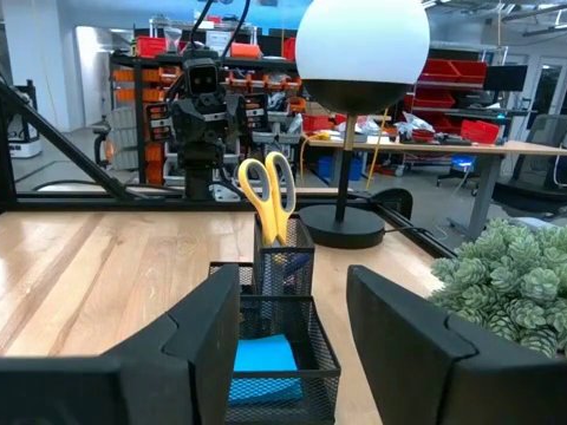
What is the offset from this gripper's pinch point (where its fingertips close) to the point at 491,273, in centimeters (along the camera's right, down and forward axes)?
(15.5, 2.7, 18.9)

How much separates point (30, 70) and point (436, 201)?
5267 millimetres

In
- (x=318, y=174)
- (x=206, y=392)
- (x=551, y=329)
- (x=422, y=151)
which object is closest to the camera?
(x=206, y=392)

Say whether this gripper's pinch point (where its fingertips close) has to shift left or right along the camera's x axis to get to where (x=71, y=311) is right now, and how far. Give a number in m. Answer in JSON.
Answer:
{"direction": "left", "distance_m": 0.232}

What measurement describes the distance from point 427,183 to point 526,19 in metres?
2.588

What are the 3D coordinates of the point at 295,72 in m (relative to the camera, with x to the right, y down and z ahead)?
(0.068, -0.826, 2.259)

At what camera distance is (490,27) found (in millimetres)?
5194

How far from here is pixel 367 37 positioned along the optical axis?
0.520m

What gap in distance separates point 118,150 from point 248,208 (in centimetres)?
226.8

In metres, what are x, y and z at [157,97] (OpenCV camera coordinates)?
(-0.833, -0.761, 2.452)

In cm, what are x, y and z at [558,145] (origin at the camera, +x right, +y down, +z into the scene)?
(197.6, -48.2, 288.4)

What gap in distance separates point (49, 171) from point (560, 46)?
6142mm

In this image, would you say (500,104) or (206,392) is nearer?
(206,392)

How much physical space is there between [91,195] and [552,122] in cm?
335.9

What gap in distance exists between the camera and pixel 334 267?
0.544m

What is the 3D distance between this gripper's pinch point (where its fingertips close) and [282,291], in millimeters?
268

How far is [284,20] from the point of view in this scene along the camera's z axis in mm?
4659

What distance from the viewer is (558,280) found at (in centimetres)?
26.6

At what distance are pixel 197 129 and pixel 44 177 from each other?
12.330ft

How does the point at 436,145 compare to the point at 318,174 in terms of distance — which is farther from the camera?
the point at 318,174

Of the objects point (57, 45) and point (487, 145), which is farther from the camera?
point (57, 45)

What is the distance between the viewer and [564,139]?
2880mm

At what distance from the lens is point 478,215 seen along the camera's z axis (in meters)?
2.986

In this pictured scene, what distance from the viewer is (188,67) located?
56.1 cm

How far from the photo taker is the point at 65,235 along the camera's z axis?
58.2 centimetres

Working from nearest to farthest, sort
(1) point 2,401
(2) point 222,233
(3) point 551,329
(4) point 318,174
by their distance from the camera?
(1) point 2,401 < (3) point 551,329 < (2) point 222,233 < (4) point 318,174

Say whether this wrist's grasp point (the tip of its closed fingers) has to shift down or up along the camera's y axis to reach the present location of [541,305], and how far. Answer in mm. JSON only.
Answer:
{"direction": "down", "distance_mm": 44}
